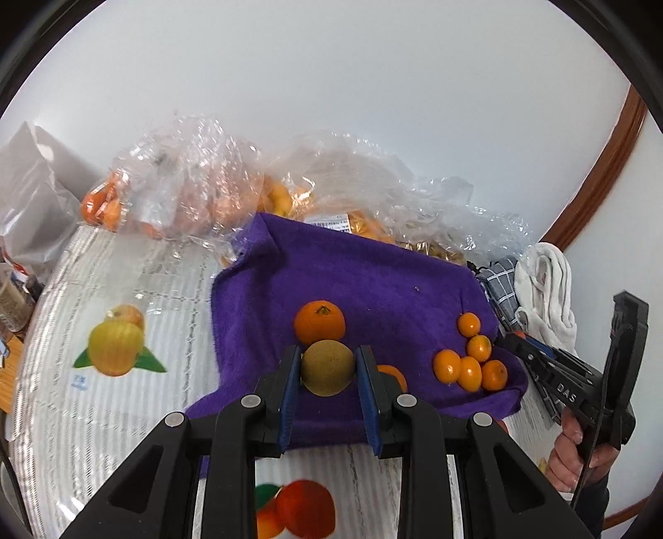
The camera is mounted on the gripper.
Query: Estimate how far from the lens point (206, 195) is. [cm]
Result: 22.3 cm, roughly.
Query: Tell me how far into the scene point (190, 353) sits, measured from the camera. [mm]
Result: Looks like 174 mm.
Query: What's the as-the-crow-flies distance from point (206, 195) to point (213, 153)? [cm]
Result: My estimate is 4.7 cm.
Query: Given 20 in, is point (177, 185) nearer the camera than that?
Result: Yes
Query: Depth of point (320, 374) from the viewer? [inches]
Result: 4.3 in from the camera.
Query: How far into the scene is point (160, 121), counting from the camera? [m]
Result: Close to 0.236 m.
